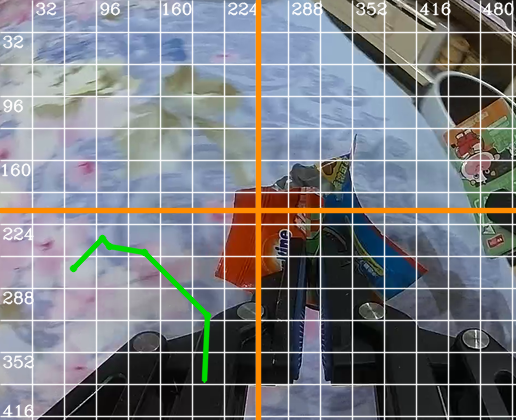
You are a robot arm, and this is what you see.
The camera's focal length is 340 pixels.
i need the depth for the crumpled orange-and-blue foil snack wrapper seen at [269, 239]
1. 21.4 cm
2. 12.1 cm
2.
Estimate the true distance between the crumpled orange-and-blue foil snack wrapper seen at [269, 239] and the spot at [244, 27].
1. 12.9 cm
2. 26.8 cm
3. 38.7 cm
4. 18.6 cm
2.
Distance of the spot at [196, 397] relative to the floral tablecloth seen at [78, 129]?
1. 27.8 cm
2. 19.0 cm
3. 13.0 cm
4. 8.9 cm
2.
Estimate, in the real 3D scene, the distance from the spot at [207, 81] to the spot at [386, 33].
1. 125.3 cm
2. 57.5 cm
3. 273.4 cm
1.
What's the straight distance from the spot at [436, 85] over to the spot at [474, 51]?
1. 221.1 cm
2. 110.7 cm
2.
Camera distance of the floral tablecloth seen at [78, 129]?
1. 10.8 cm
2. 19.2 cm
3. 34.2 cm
2.
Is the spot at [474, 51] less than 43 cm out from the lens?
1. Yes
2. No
2.
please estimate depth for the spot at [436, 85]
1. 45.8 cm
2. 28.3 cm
2.
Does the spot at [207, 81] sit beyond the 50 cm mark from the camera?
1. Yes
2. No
2.
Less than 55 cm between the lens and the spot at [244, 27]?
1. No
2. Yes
2.
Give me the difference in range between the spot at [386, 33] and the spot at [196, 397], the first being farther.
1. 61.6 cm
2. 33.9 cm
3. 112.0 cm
3.
